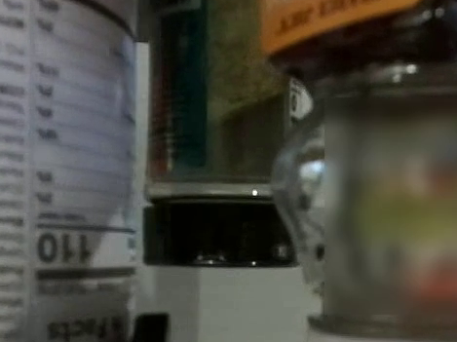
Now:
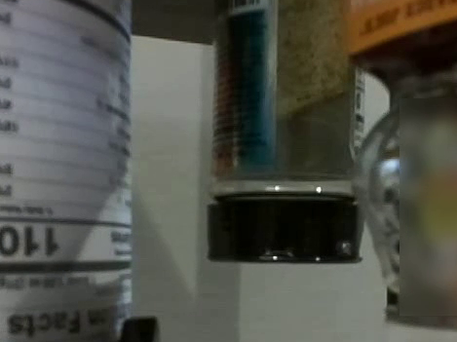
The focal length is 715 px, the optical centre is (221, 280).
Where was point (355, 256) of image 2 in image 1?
[291, 261]
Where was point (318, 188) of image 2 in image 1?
[253, 191]
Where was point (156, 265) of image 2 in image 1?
hidden
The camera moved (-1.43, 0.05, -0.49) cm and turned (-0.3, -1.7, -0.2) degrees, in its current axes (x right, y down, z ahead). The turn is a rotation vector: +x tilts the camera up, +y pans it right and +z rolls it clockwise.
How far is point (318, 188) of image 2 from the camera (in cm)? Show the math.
Match in image 1: (253, 191)
Lens distortion: small
Without the rotation = (253, 191) rotated by (0.3, 1.7, 0.2) degrees = (275, 187)
Parallax in x = 275 - 318 = -43 px
Pixels from centre = 275 - 221 = 54 px
Depth = (focal length * move right - pixels from centre * move ahead) / parallax = (715 * (-1.43) - 54 * (-0.49)) / (-43) = (-1022.45 - (-26.46)) / (-43) = -995.99 / (-43) = 23.2 cm
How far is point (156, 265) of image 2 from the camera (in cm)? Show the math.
Match in image 1: hidden, so can't triangulate
Depth by eye ~ 49.1 cm
